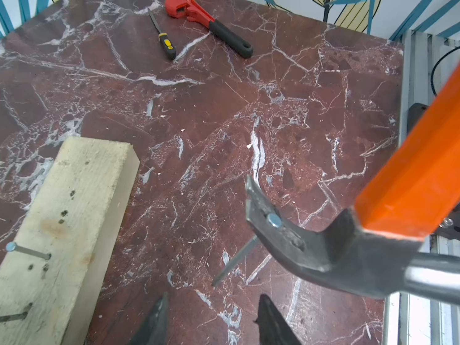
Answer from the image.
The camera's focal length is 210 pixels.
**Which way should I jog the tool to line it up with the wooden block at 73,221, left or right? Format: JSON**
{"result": "left"}

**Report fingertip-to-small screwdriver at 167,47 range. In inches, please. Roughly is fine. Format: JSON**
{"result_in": 16}

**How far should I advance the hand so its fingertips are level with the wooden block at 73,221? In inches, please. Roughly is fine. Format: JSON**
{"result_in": 4}

